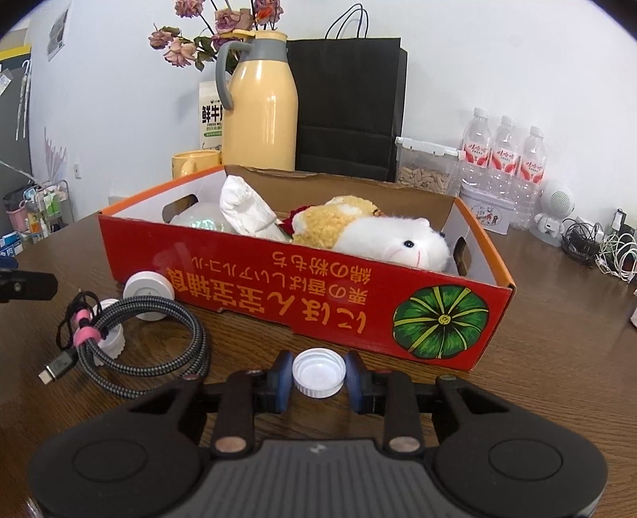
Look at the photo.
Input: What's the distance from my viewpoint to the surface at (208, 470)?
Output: roughly 0.047 meters
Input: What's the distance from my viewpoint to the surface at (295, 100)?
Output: roughly 0.445 meters
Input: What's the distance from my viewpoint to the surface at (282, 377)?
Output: roughly 0.107 meters
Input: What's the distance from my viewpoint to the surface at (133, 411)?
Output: roughly 0.065 meters
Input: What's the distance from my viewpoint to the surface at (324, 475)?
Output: roughly 0.047 meters
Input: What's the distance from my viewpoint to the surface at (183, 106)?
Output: roughly 0.731 meters
